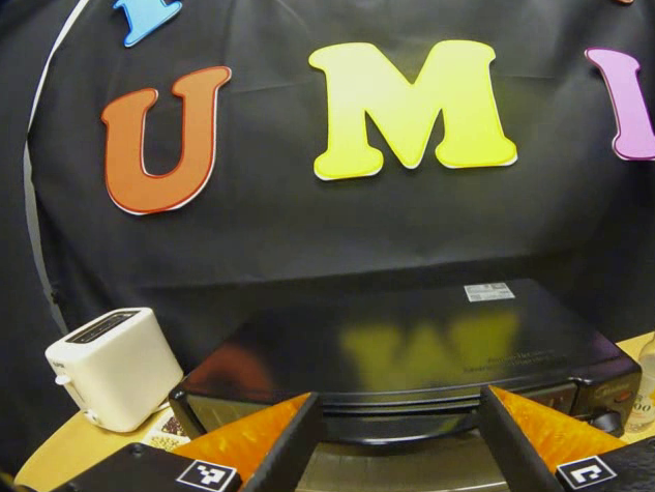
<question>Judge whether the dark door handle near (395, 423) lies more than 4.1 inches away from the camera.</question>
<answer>yes</answer>
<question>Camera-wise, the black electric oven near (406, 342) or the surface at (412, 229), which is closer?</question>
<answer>the black electric oven near (406, 342)</answer>
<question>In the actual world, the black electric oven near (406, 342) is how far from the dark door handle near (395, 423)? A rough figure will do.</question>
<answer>3 inches</answer>
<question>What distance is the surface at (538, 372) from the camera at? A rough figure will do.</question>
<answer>6 inches</answer>
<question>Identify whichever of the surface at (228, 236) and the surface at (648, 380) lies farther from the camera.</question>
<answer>the surface at (228, 236)</answer>
